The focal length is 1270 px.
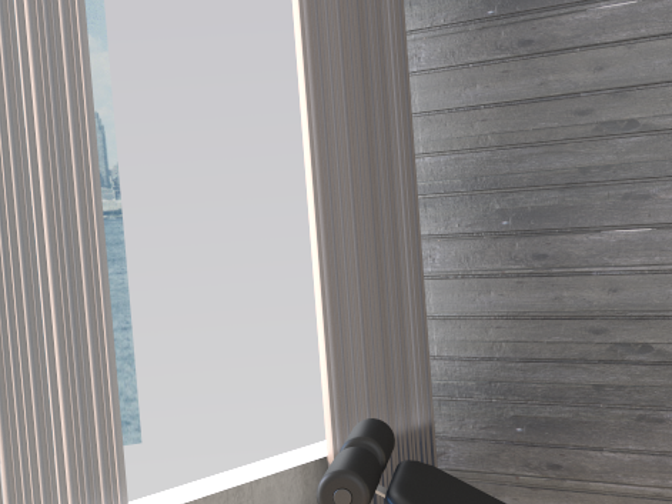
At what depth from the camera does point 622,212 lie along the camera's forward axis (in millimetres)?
3509

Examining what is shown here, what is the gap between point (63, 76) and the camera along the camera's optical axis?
11.3 ft

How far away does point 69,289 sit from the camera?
3.46 meters

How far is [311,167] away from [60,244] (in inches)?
43.5

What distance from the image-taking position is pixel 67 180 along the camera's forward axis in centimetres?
346

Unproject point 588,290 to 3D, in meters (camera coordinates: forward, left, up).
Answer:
(3.59, -0.72, -0.11)

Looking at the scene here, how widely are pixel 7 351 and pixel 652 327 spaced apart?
1733mm

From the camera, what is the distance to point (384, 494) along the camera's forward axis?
6.80 feet

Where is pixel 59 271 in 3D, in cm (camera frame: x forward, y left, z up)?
(340, 74, -5)

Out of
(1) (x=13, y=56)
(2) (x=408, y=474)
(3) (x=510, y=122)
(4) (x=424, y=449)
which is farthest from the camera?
(4) (x=424, y=449)

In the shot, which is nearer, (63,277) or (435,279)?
(63,277)

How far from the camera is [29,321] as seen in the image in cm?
334

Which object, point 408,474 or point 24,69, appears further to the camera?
point 24,69

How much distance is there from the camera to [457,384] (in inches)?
153

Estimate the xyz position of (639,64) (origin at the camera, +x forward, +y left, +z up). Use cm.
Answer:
(344, -83, 51)

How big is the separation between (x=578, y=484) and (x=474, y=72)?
49.1 inches

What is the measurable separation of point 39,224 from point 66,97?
36cm

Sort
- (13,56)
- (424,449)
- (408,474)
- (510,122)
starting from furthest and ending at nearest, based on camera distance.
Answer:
1. (424,449)
2. (510,122)
3. (13,56)
4. (408,474)

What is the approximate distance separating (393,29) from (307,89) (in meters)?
0.57

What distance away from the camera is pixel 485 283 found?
3.80 m

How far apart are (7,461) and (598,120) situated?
184cm

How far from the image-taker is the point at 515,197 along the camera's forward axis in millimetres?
3715

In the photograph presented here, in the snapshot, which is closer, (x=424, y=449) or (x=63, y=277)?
(x=63, y=277)
